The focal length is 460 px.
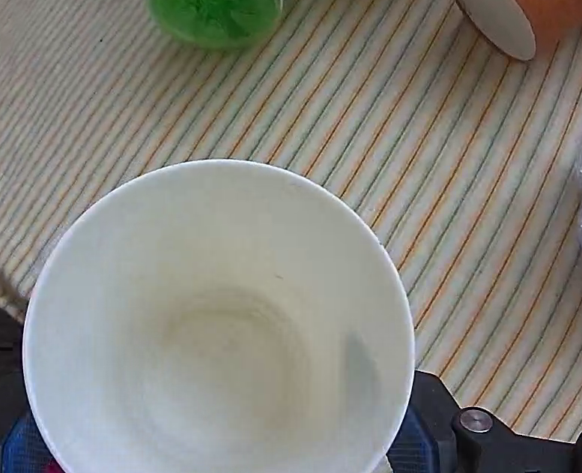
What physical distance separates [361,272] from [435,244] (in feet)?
0.317

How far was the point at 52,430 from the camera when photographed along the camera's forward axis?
69 millimetres

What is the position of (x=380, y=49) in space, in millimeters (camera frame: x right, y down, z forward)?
(44, -87, 202)

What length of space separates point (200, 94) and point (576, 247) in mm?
190

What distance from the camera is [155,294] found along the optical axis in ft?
0.339

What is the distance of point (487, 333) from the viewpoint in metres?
0.164

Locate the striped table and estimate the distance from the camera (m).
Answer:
[453, 175], 0.181 m

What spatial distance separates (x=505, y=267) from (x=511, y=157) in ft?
0.149

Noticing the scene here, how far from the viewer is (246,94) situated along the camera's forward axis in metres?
0.216

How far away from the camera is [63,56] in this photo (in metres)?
0.264

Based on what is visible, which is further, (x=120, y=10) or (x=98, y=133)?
(x=120, y=10)

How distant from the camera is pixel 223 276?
108mm

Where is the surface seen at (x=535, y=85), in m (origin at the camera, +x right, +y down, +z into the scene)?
(0.112, -0.064, 0.178)

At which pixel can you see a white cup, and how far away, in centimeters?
[218, 348], 11.4 centimeters

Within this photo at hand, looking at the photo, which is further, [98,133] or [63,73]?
[63,73]

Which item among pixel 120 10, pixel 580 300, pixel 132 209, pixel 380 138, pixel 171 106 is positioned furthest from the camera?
pixel 120 10

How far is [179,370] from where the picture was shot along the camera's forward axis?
0.361ft

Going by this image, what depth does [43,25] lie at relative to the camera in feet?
0.906

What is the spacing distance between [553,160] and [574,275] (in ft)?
0.157
